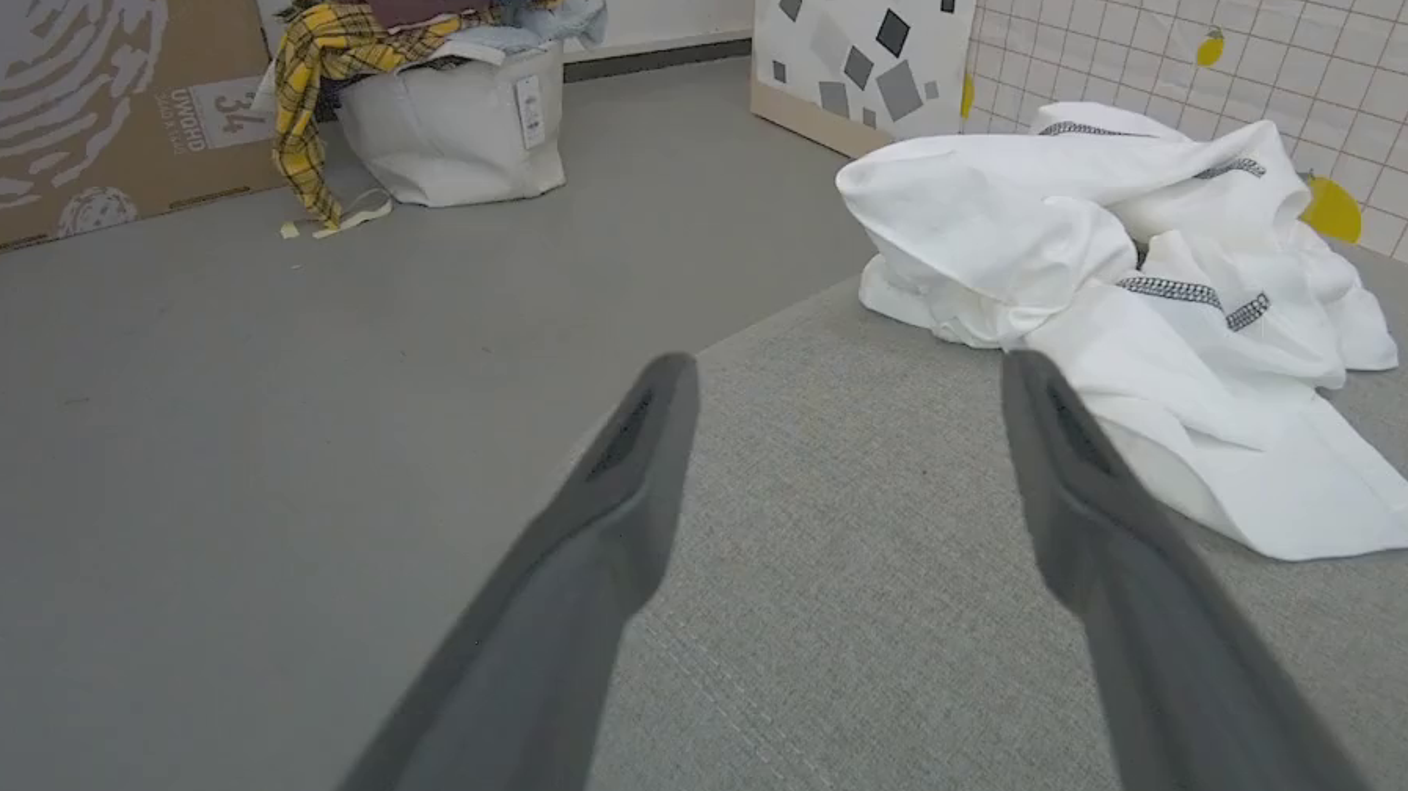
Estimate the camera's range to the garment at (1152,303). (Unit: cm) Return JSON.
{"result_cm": 32.7}
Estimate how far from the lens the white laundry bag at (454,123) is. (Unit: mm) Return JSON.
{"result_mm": 1191}
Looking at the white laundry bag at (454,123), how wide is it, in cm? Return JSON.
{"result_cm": 33.2}
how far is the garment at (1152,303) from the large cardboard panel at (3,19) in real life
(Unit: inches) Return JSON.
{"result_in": 56.1}
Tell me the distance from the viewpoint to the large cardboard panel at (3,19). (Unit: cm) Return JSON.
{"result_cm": 95.9}
